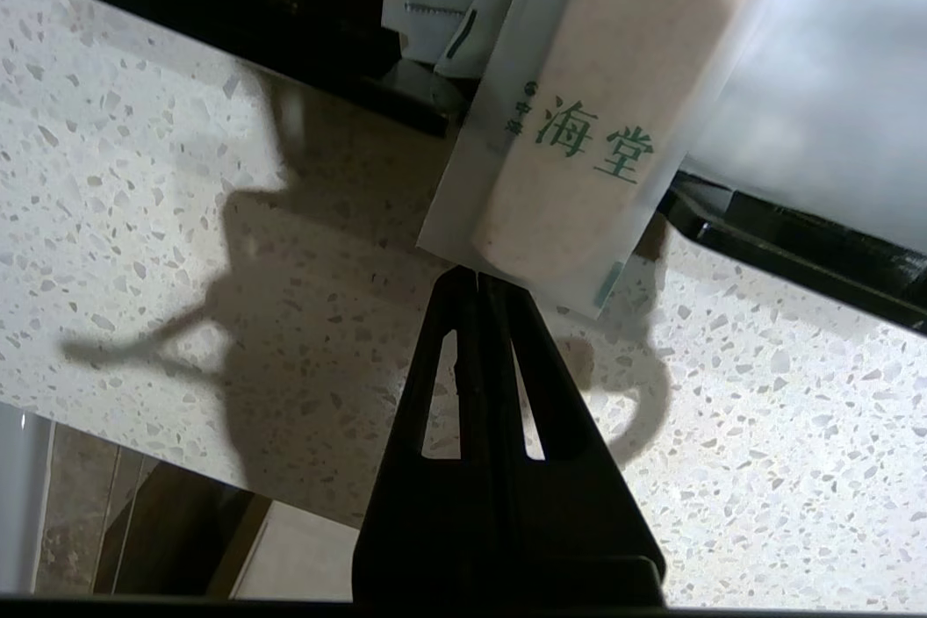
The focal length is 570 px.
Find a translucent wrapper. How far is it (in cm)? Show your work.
Position in the image: (611, 60)
Edge pixels: (484, 76), (683, 156)
Apparent span = sqrt((683 - 484)^2 + (156 - 76)^2) = 214 px
Real span ≈ 3.9 cm
Distance = focal length * real span / apparent span = 570 * 3.9 / 214 = 10.4 cm
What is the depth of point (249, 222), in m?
0.154
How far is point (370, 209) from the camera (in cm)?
14.9
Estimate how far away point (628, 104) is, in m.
0.099
